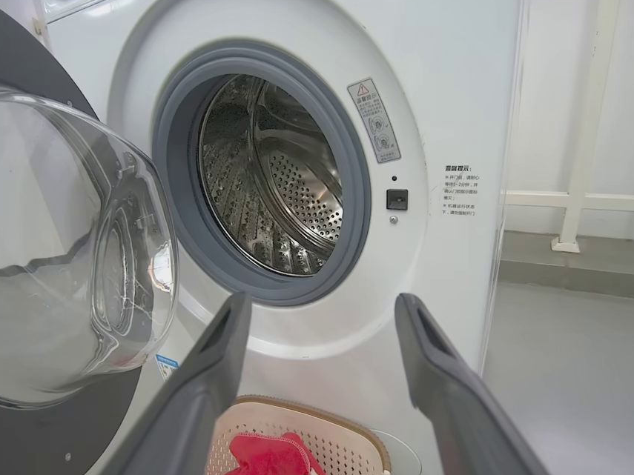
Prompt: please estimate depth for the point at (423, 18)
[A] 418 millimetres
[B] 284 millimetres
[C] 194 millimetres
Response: [B] 284 millimetres

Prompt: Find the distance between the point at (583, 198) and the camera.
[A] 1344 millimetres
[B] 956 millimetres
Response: [B] 956 millimetres

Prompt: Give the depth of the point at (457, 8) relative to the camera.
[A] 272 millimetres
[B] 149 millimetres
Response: [A] 272 millimetres

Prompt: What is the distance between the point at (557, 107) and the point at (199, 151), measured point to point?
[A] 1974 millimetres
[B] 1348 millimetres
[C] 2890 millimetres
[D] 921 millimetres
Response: [D] 921 millimetres

